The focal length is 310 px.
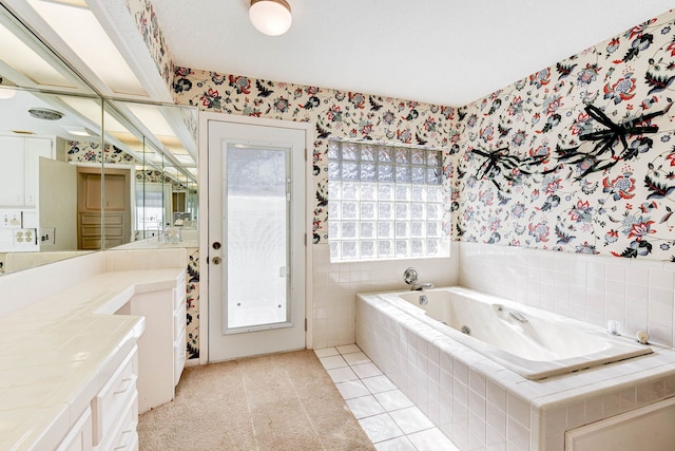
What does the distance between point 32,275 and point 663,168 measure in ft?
10.7

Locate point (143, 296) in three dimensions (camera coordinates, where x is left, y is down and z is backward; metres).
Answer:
(1.17, 0.43, -1.88)

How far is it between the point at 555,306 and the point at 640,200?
91 centimetres

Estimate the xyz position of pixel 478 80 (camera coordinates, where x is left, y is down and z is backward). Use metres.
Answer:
(-1.17, -1.21, -2.60)

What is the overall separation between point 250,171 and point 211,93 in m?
0.67

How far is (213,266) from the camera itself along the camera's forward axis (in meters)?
2.52

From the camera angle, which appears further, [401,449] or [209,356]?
[209,356]

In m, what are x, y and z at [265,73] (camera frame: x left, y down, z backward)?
(0.57, -1.21, -2.47)

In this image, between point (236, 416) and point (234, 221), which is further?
point (234, 221)

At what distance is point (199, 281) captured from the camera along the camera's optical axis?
249 centimetres

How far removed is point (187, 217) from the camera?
2486 mm

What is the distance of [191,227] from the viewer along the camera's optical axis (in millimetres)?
2479

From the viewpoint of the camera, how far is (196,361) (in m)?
2.50

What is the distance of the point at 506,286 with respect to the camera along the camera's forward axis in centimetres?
272

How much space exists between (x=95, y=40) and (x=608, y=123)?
295 cm

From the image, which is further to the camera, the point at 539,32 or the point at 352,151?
the point at 352,151

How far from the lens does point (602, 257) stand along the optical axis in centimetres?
203

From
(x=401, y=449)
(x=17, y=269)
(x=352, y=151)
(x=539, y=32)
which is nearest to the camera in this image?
(x=17, y=269)

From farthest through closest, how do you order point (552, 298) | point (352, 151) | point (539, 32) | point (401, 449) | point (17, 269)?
point (352, 151) > point (552, 298) > point (539, 32) > point (401, 449) > point (17, 269)

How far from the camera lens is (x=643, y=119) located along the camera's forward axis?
182 cm

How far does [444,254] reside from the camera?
3311mm

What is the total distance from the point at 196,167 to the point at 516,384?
8.12 feet

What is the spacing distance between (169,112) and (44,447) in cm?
237
